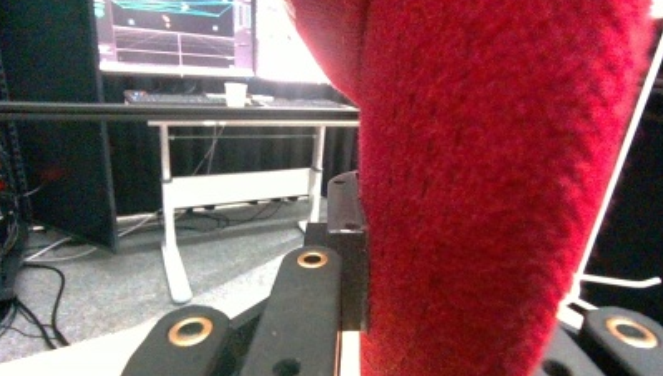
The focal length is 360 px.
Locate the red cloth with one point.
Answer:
(484,198)

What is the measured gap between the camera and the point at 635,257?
4.009ft

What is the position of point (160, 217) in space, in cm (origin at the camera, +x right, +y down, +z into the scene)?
(-95.8, 16.4, 202.9)

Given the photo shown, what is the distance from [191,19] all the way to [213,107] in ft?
1.983

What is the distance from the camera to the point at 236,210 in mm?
2306

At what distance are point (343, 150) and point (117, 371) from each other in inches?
77.45

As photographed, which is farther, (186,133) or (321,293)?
(186,133)

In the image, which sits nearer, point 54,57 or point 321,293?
point 321,293

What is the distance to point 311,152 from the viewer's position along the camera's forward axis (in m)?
2.089

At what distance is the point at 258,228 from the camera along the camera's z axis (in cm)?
209.2

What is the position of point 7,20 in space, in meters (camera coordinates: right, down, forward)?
(-1.210, -0.624, 1.371)

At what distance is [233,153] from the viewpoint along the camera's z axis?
188.5 centimetres

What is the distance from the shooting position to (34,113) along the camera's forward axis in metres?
0.851

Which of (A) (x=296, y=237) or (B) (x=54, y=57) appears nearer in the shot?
(B) (x=54, y=57)

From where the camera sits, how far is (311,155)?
210.0 cm

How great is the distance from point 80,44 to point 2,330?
3.307 ft

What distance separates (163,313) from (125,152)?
89.3cm

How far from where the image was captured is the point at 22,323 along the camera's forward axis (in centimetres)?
126.6
